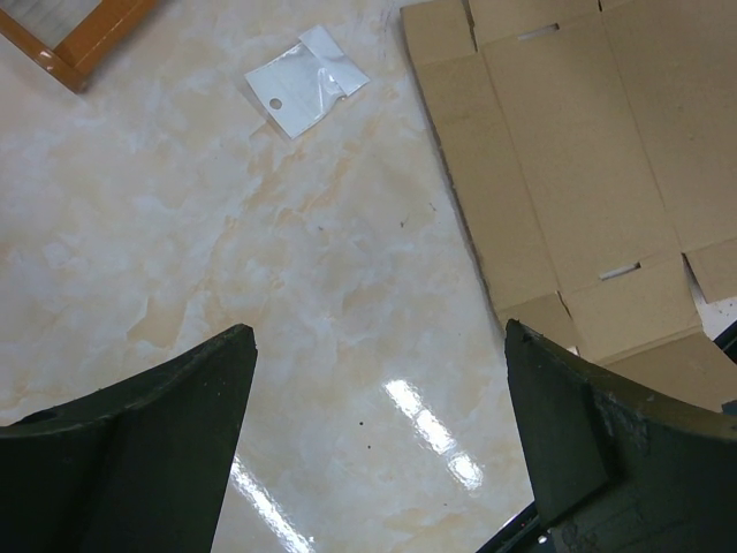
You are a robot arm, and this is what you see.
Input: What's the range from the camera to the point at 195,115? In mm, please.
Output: Estimated at 295 mm.
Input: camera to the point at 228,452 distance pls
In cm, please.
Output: The camera is 12.4 cm from the point at 228,452.
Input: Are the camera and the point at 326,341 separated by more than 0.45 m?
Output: no
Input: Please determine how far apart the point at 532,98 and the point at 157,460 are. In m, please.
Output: They're about 0.313 m apart.
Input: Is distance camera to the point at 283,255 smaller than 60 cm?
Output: yes
